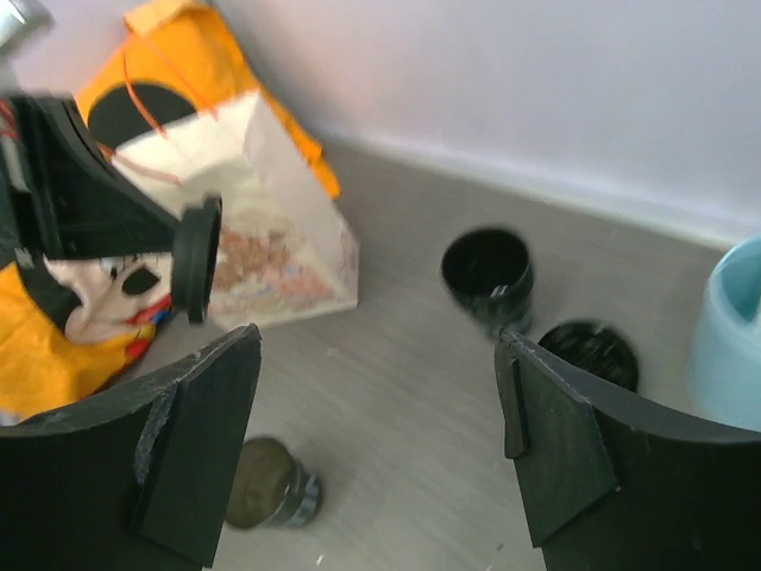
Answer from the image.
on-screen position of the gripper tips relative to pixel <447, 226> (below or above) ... below
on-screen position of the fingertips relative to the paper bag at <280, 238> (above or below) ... below
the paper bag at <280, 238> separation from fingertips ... 41.1cm
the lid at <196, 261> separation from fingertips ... 16.6cm
